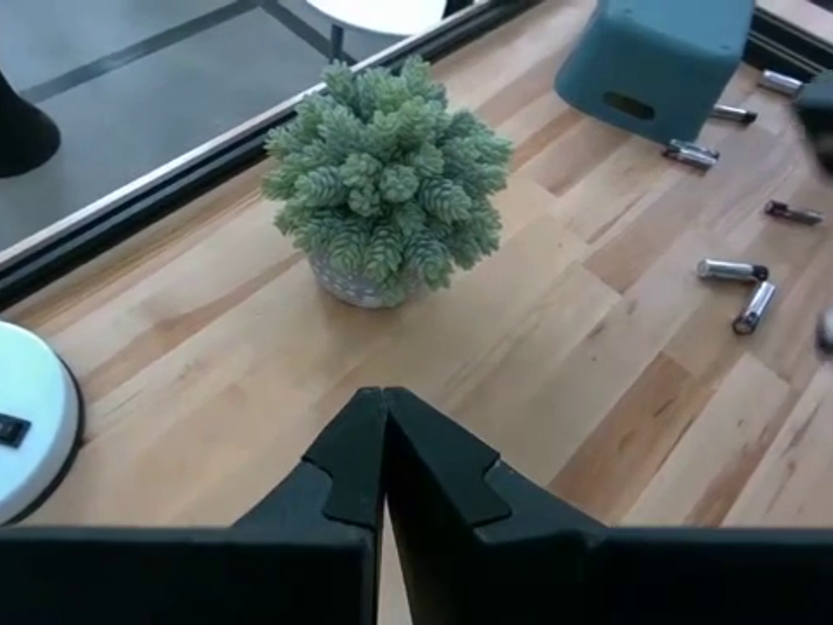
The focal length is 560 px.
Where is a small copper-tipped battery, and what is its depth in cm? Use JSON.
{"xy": [743, 323], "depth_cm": 41.1}
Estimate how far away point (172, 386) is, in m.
0.358
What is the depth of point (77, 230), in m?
0.394
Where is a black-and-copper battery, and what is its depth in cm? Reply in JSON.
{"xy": [717, 269], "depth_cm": 43.3}
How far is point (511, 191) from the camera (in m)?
0.470
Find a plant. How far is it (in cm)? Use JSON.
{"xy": [386, 179], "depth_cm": 29.2}
